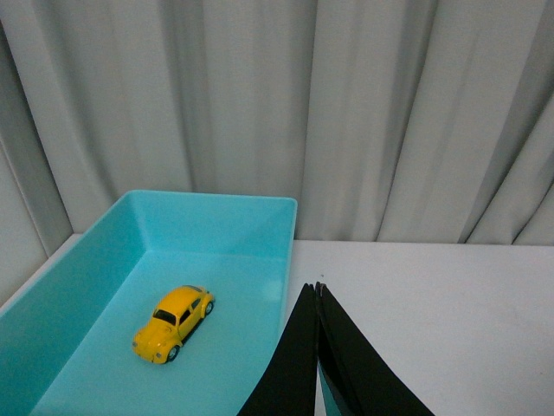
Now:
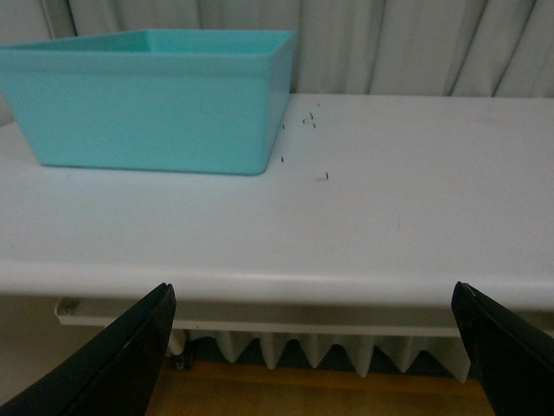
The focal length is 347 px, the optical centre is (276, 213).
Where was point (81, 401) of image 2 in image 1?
on the gripper
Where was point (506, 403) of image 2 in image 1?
on the gripper
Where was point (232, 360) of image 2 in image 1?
hidden
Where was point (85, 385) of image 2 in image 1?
on the gripper
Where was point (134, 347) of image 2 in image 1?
on the gripper
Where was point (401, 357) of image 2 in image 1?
hidden
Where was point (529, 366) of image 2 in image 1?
on the gripper
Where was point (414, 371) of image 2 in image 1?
hidden
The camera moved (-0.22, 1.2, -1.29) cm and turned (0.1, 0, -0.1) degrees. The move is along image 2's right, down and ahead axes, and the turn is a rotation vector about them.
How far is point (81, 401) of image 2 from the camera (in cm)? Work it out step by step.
In image 1: it moves with the camera, so can't triangulate
Depth ≈ 6.1 cm
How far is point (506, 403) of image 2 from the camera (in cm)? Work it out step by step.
In image 1: it moves with the camera, so can't triangulate
Depth ≈ 8.0 cm
